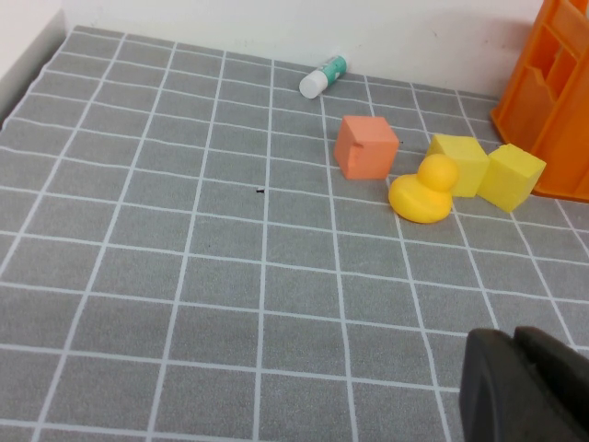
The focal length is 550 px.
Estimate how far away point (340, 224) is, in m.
0.41
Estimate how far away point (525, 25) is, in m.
0.57
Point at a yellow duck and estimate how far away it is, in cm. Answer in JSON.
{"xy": [420, 197], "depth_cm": 42.0}
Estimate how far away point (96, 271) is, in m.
0.34
